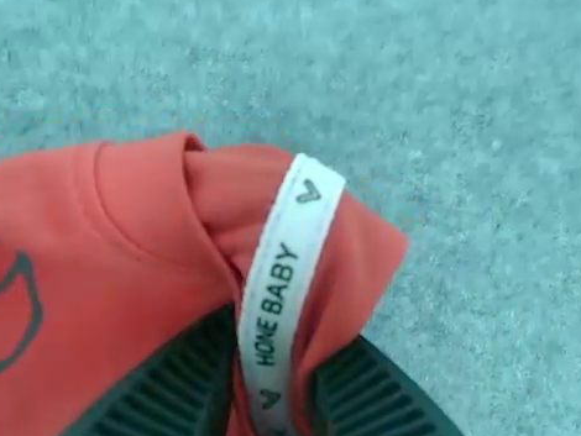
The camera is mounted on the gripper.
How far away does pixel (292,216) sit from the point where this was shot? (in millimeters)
Roughly 102 mm.
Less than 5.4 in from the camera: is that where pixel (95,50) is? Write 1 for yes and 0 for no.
0
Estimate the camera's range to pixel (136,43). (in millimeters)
Roughly 282 mm.
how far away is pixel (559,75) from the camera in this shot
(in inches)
Roughly 14.6 in.
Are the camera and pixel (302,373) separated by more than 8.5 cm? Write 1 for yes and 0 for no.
1
